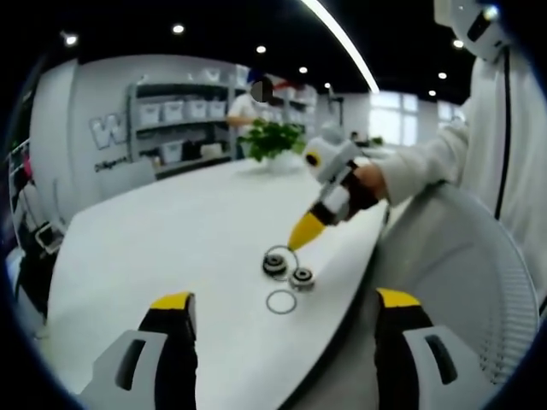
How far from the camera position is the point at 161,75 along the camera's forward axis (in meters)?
1.765

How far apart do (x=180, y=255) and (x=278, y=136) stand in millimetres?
744

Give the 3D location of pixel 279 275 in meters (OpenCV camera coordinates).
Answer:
(-0.001, 0.111, 0.294)

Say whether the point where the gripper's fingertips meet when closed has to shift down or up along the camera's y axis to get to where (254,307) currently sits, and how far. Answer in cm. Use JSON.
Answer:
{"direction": "down", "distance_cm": 8.1}

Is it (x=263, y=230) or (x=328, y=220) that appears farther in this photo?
(x=263, y=230)

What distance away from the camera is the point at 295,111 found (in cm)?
373.2

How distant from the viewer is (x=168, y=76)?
1.851 m

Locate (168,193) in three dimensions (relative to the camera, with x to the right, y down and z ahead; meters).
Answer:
(-0.515, -0.076, 0.728)

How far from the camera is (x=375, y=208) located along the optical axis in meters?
0.538

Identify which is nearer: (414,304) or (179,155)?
(414,304)

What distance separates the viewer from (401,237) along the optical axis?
0.956 feet

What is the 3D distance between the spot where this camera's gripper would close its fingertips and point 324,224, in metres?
0.115

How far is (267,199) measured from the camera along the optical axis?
0.623 metres

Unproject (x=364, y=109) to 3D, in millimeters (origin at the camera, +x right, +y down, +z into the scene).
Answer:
(2372, -2813, 4146)

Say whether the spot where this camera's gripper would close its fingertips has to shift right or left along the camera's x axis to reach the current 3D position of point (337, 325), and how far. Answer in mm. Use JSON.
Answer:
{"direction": "right", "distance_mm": 73}

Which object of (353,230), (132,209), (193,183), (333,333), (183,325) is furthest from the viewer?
(193,183)

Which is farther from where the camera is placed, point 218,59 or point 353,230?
point 218,59

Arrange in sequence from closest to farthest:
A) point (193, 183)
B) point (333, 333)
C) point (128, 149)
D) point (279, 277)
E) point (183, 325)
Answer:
point (183, 325) < point (333, 333) < point (279, 277) < point (193, 183) < point (128, 149)

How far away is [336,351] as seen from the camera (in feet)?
0.606

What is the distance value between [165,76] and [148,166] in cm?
211.3

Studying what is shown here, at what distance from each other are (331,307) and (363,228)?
26.4cm

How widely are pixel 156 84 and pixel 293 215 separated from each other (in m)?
2.264

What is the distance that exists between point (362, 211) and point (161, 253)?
0.556m

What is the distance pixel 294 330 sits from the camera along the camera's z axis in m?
0.195

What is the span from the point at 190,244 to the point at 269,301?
0.235 m

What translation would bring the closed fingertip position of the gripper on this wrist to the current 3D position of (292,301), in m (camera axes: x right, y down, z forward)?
(0.015, 0.075, 0.127)

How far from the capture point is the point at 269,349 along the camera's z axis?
170mm
